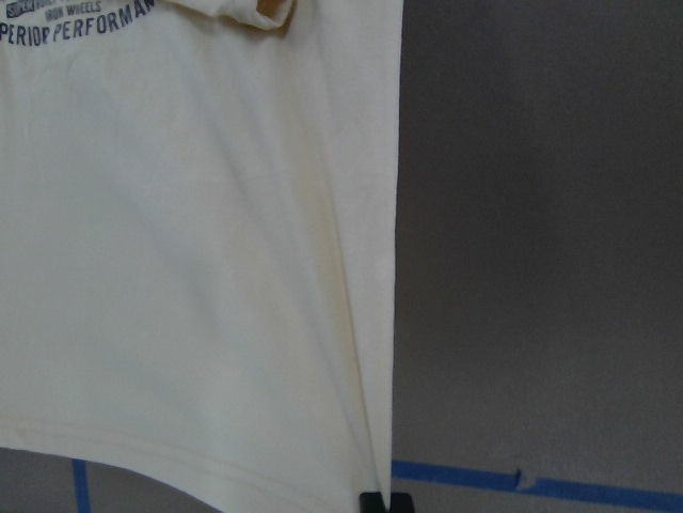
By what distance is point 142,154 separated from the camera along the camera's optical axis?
0.269 meters

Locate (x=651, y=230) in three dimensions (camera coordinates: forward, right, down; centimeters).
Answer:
(22.2, 13.9, -1.1)

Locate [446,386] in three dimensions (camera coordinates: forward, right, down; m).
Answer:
(0.253, 0.053, 0.067)

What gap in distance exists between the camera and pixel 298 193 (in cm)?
22.2

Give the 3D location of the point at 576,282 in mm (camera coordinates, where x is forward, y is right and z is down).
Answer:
(232, 110, 13)

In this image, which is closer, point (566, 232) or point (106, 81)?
point (566, 232)

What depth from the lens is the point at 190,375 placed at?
25.6 cm

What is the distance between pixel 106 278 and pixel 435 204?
7.47 inches

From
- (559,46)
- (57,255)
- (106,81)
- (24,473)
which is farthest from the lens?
(24,473)

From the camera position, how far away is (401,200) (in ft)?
0.802

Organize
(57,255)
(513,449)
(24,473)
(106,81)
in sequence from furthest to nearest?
(24,473)
(57,255)
(106,81)
(513,449)

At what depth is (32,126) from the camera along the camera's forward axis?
288mm

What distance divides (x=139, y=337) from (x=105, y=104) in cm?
13.1

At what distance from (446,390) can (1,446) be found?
0.279 m

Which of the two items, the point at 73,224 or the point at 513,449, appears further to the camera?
the point at 73,224

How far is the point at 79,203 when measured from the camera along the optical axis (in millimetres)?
286

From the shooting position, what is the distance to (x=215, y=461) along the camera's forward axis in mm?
244

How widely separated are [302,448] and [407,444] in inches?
3.13

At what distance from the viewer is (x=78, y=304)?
29.1 cm

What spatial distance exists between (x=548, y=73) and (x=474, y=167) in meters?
0.052

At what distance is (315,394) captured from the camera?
20.4 centimetres

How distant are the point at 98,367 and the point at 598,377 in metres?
0.269

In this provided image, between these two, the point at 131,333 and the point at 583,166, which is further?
the point at 131,333
